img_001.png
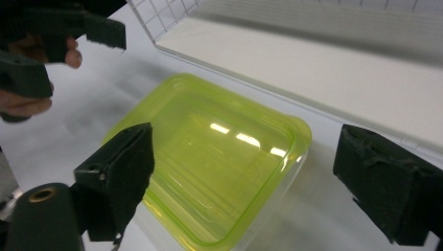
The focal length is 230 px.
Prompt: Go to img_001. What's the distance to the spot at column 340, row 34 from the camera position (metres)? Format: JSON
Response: {"value_m": 0.246}

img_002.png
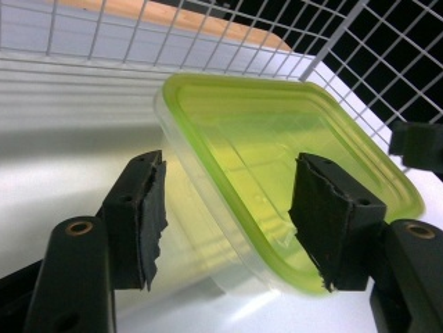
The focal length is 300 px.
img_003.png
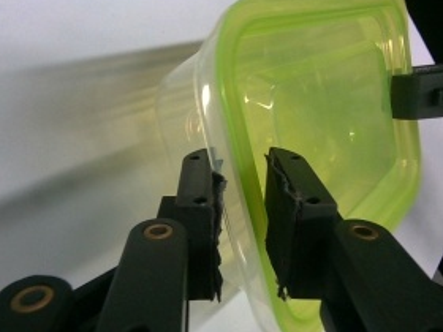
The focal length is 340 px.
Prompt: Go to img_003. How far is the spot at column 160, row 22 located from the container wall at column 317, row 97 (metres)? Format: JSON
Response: {"value_m": 0.090}

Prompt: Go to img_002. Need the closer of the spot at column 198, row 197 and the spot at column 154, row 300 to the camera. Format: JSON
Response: {"value": "spot at column 154, row 300"}

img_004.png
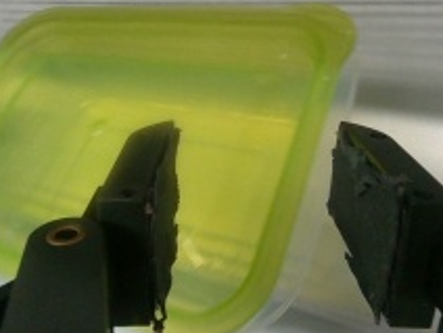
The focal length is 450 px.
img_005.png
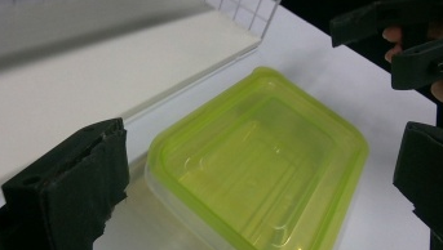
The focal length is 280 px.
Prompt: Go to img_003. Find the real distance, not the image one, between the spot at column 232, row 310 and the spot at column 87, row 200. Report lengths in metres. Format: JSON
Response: {"value_m": 0.077}

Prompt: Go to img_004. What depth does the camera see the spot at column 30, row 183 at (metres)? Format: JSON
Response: {"value_m": 0.216}

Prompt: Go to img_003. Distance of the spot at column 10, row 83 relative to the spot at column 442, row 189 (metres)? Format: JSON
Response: {"value_m": 0.353}

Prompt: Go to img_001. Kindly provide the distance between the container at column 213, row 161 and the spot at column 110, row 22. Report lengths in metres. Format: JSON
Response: {"value_m": 0.157}

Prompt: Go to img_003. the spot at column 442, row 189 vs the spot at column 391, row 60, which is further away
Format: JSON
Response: {"value": "spot at column 442, row 189"}

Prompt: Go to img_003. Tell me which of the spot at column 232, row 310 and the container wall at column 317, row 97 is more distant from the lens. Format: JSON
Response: {"value": "container wall at column 317, row 97"}

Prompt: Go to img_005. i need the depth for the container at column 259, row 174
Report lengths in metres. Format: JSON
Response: {"value_m": 0.225}

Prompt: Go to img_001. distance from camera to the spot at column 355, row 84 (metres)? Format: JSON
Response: {"value_m": 0.205}

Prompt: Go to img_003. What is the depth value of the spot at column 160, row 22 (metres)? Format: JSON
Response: {"value_m": 0.174}

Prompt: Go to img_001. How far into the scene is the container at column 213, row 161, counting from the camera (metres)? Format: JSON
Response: {"value_m": 0.218}

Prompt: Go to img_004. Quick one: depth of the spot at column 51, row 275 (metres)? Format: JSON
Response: {"value_m": 0.063}

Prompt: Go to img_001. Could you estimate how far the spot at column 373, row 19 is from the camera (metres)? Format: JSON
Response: {"value_m": 0.246}

